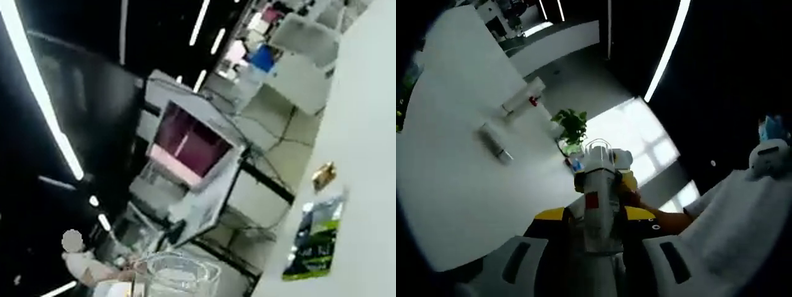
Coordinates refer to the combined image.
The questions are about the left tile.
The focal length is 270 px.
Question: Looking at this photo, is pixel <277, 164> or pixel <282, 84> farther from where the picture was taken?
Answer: pixel <277, 164>

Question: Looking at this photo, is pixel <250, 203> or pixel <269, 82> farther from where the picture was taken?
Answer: pixel <269, 82>

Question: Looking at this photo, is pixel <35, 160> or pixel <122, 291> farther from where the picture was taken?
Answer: pixel <35, 160>

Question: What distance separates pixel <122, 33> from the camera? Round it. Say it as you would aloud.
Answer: three hundred thirty-eight centimetres

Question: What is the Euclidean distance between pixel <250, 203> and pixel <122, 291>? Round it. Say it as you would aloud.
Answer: one hundred eighty-eight centimetres

